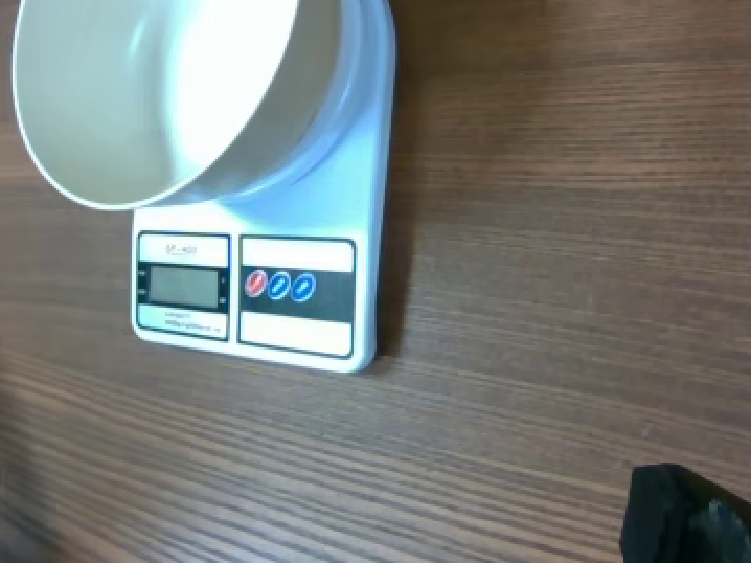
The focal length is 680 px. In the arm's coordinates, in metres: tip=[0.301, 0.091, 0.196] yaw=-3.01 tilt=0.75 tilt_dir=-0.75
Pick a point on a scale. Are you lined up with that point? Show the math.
Scale: at (256, 260)
Where the gripper would land if lowered vertically: (581, 389)
Offset right in the image: about -0.149 m
Offset up in the image: about 0.057 m
Image right, in the arm's axes = (cos(yaw), sin(yaw)) = (cos(-3.01), sin(-3.01)) = (-0.991, -0.131)
Image up, in the arm's axes = (-sin(yaw), cos(yaw)) = (0.131, -0.991)
Move = offset right * image right + offset up * image up = -0.149 * (-0.991, -0.131) + 0.057 * (0.131, -0.991) = (0.155, -0.037) m
Target = tip + move = (0.301, 0.091) + (0.155, -0.037) = (0.456, 0.054) m
Distance to move = sqrt(0.155^2 + (-0.037)^2) = 0.159 m
Lined up (within 0.02 m)? 0.159 >= 0.02, so no
